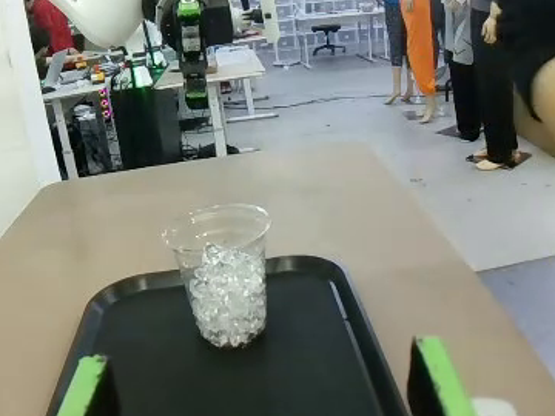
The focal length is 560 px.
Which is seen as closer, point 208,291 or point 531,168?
point 208,291

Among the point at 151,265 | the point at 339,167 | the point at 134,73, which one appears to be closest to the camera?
the point at 151,265

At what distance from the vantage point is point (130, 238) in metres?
0.70

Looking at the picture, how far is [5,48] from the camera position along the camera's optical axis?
1.64 m

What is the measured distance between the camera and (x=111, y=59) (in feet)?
10.72

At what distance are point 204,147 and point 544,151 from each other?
2.27 metres

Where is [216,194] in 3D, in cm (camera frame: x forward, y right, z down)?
(80.7, -8.7, -1.9)

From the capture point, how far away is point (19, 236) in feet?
2.48

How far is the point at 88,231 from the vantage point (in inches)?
28.92

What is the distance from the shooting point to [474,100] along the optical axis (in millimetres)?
3645

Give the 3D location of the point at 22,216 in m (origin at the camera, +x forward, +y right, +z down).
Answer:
(0.828, -0.402, 0.016)

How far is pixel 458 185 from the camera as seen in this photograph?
3.09 m

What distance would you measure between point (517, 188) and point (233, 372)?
2859 millimetres

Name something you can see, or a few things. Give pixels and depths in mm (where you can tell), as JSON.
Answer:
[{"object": "clear plastic iced cup", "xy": [222, 278]}, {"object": "black tray", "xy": [319, 390], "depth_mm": 395}]

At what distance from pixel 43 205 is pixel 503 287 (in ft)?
5.95

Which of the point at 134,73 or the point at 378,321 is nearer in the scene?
the point at 378,321

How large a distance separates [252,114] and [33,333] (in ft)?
14.95

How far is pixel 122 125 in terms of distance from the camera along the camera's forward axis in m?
3.07
